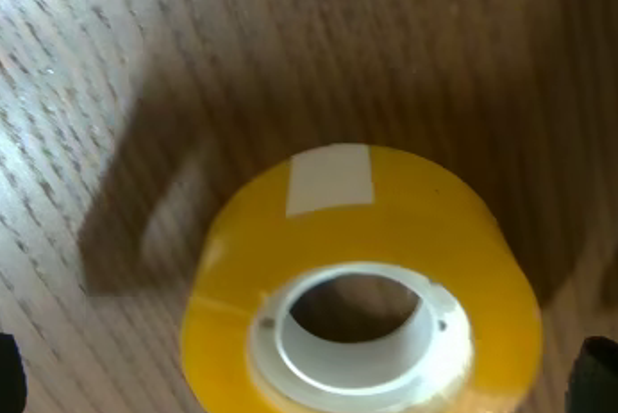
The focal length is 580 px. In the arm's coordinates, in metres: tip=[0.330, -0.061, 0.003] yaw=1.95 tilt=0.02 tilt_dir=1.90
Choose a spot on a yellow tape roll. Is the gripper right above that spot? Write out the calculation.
Yellow tape roll: pixel (370, 408)
Spot straight below the gripper: (284, 366)
Offset right in the picture ≈ 0.015 m
Offset up in the picture ≈ -0.008 m
Picture right, in the arm's axes = (cos(yaw), sin(yaw)) = (cos(1.95), sin(1.95)) = (-0.370, 0.929)
Picture up, in the arm's axes = (-sin(yaw), cos(yaw)) = (-0.929, -0.370)
Move = offset right × picture right + offset up × picture up = 0.015 × (-0.370, 0.929) + (-0.008) × (-0.929, -0.370) = (0.002, 0.017) m
New position = tip + move = (0.330, -0.061) + (0.002, 0.017) = (0.332, -0.044) m
Distance to move = √(0.002² + 0.017²) = 0.017 m
Lined up (within 0.02 m)? 0.017 < 0.02, so yes
